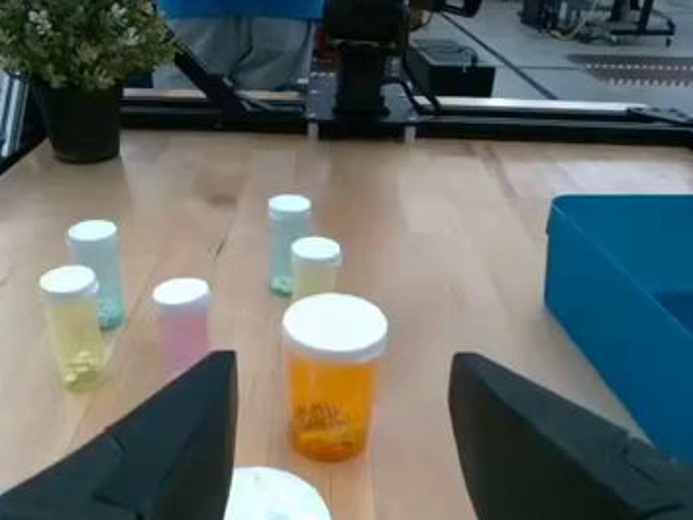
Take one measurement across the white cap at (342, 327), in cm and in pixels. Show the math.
Actual span ≈ 4.5 cm
Endpoints: (283, 318), (386, 335)
Span in pixels = sqrt((386 - 283)^2 + (335 - 318)^2) = 104 px
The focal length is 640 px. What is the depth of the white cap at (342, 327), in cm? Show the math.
Depth = focal length * actual span / span in pixels = 640 * 4.5 / 104 = 27.7 cm
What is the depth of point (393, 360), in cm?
36.7
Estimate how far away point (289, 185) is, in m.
0.59
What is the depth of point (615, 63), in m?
3.55
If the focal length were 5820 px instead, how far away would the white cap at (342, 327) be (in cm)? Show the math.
Depth = focal length * actual span / span in pixels = 5820 * 4.5 / 104 = 251.8 cm
